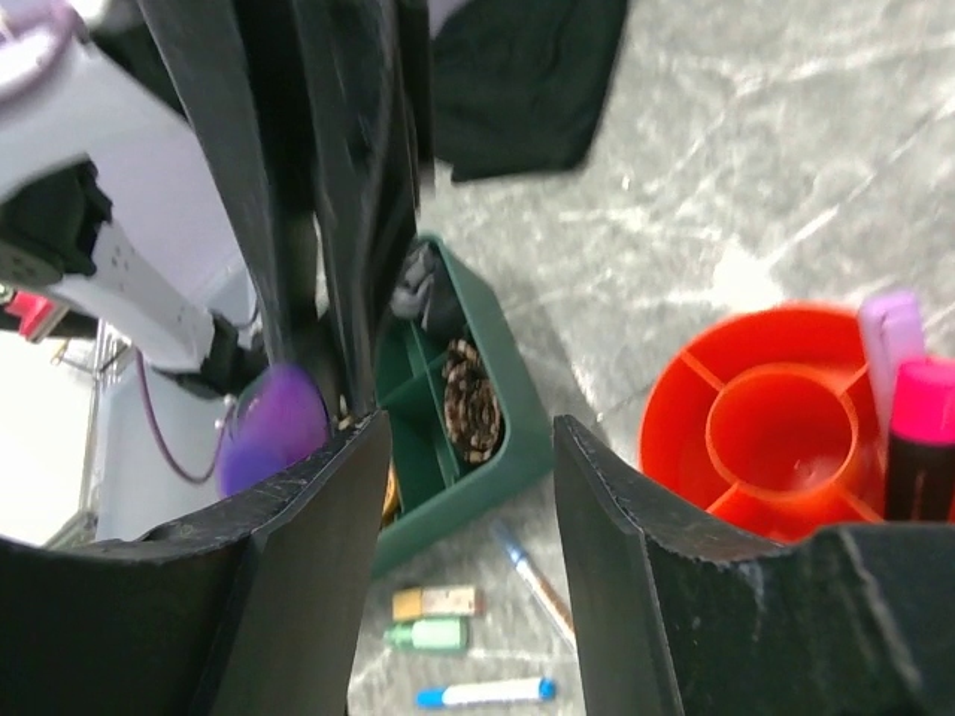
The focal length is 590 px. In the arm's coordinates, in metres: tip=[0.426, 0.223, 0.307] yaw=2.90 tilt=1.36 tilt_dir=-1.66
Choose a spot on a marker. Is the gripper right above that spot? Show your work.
Marker: pixel (518, 689)
Going straight down, the gripper lands at: (750, 544)
Offset right in the image ≈ -0.174 m
Offset up in the image ≈ -0.088 m
Image right, in the arm's axes = (cos(yaw), sin(yaw)) = (cos(2.90), sin(2.90)) = (-0.971, 0.239)
Image up, in the arm's axes = (-sin(yaw), cos(yaw)) = (-0.239, -0.971)
Move = offset right · image right + offset up · image up = -0.174 · (-0.971, 0.239) + (-0.088) · (-0.239, -0.971) = (0.190, 0.044) m
New position = tip + move = (0.426, 0.223) + (0.190, 0.044) = (0.616, 0.267) m
Distance to move = √(0.190² + 0.044²) = 0.195 m
Lined up (within 0.02 m)? 0.195 ≥ 0.02, so no
